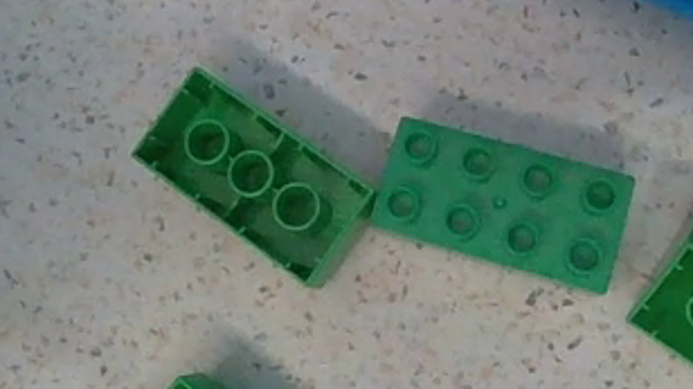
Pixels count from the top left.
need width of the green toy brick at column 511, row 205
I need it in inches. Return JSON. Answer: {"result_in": 1.2}
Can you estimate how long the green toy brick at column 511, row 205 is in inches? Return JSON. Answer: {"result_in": 2.5}
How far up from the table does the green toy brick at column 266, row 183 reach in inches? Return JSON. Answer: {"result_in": 0.9}
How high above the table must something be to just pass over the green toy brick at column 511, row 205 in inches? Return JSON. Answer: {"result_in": 1.0}
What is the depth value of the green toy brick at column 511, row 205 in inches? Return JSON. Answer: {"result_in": 9.0}
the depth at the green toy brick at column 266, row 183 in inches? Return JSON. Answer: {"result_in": 9.5}
